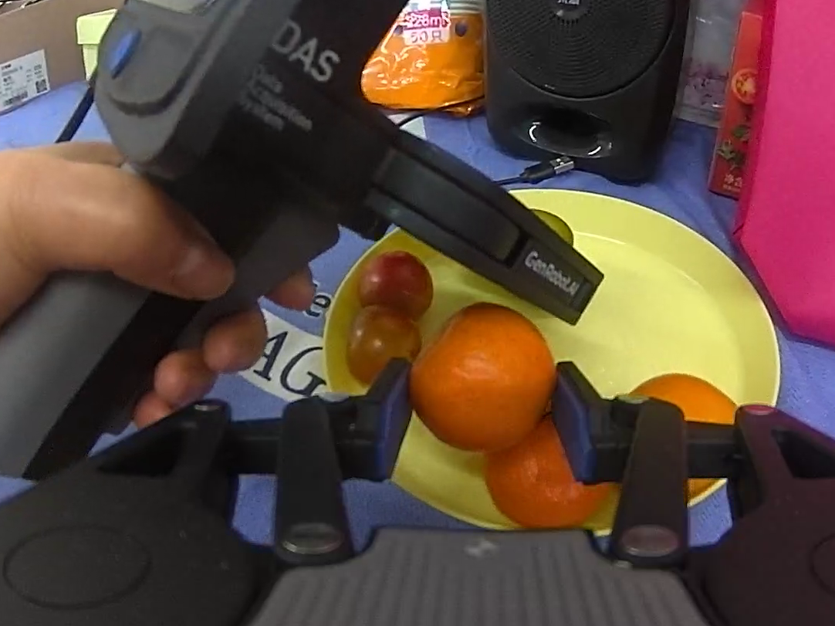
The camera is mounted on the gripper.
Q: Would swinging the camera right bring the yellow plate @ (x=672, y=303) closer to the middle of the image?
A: yes
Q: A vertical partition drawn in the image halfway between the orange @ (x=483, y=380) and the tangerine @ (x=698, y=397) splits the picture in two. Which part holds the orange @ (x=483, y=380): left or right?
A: left
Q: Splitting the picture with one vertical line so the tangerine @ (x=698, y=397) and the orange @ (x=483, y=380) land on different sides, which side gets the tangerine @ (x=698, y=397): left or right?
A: right
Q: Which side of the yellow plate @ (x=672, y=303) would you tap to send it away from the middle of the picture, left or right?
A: left
